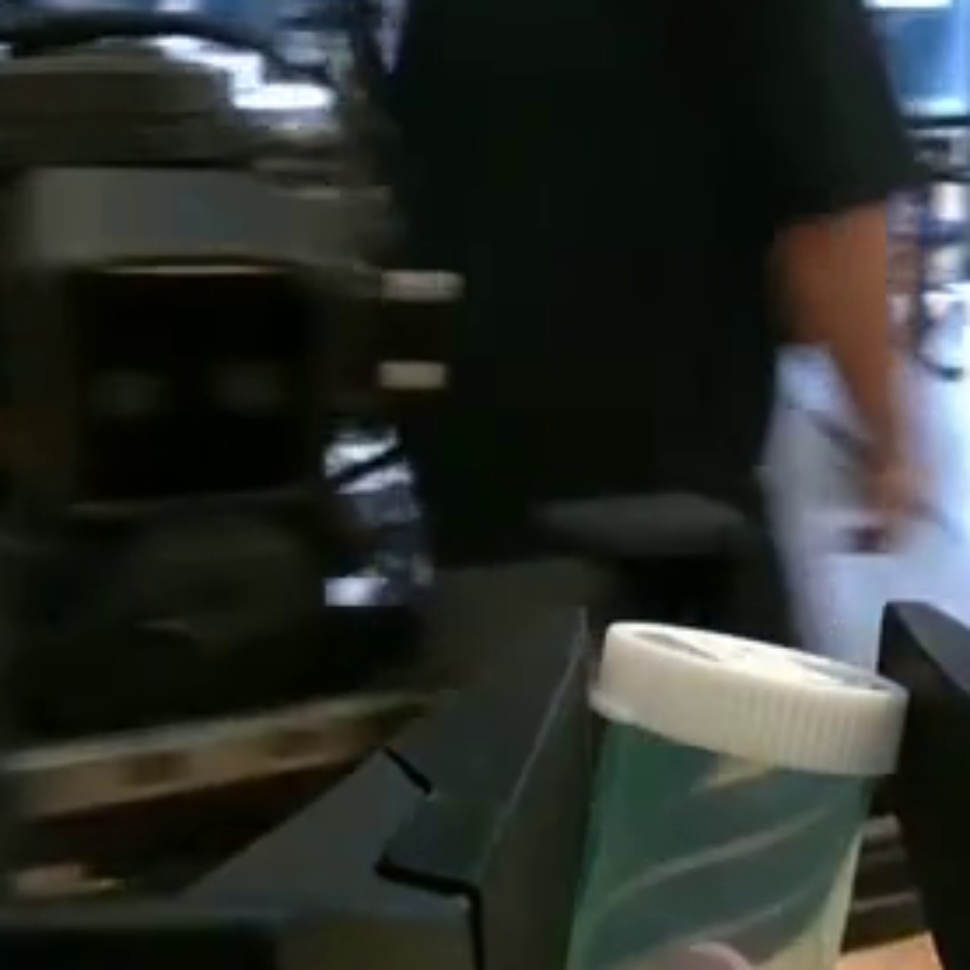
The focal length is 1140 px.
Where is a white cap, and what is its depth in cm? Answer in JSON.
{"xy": [751, 702], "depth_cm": 8.6}
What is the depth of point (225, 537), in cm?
18.0
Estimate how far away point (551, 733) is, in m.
0.08
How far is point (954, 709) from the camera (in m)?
0.09
